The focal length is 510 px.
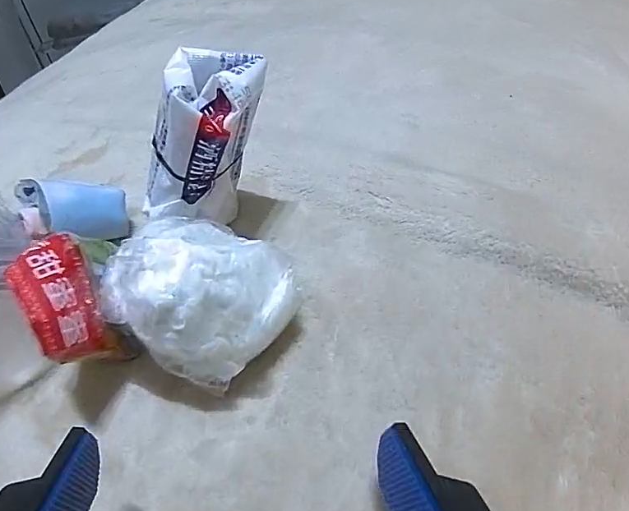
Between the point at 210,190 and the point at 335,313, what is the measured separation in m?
0.067

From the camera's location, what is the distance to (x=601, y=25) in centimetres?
36.3

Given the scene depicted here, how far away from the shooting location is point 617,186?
204 mm

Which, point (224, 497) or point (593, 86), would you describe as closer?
point (224, 497)

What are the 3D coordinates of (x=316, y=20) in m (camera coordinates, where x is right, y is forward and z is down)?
(0.008, 0.414, -0.207)

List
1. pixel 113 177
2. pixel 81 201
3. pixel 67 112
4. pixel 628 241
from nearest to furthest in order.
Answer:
pixel 628 241 → pixel 81 201 → pixel 113 177 → pixel 67 112

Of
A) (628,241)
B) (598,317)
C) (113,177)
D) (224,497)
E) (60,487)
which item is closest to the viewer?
(60,487)

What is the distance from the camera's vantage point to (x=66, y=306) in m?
0.140

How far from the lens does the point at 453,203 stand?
0.206m

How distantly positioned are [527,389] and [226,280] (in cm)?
10.0

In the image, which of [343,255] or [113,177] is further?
[113,177]

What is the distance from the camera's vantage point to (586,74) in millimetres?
289

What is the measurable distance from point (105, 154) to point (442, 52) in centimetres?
23.6

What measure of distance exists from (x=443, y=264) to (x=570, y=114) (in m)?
0.145

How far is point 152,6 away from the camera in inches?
23.75

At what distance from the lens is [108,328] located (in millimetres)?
152

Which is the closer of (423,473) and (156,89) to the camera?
(423,473)

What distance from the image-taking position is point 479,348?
0.158m

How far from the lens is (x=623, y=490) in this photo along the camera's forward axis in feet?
0.378

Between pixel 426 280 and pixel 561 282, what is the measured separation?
0.171 ft

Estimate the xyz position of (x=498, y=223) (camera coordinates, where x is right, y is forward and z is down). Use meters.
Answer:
(0.074, 0.194, -0.014)

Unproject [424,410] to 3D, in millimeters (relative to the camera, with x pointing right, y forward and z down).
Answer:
(34, 146, 46)

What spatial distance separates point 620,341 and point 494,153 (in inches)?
4.39
